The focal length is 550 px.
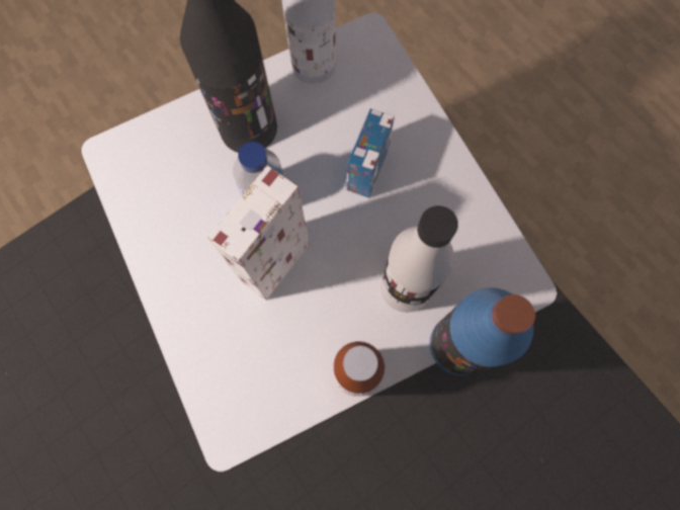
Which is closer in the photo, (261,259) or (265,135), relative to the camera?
(261,259)

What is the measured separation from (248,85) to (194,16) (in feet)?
0.315

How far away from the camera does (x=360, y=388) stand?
0.518m

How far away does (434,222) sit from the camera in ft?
1.425

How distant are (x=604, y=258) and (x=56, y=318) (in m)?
1.183

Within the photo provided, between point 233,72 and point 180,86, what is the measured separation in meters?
1.018

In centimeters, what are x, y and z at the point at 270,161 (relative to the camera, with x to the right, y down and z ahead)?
(-7.6, -10.1, 59.3)

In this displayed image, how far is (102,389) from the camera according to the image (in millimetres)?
626

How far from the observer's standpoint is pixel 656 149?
1.406 m

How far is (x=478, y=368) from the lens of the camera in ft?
1.756

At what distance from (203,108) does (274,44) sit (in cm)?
86.4

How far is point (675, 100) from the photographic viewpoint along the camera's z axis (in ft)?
4.734

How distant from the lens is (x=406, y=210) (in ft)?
2.239

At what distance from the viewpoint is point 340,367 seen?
517 mm

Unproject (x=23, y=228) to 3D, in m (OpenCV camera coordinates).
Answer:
(-0.799, -0.068, 1.354)

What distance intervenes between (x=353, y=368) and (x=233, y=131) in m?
0.324

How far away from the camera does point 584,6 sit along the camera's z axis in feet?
4.996

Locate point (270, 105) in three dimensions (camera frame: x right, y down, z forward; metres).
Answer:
(-0.083, -0.177, 0.650)

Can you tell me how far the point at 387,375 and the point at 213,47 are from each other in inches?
15.42
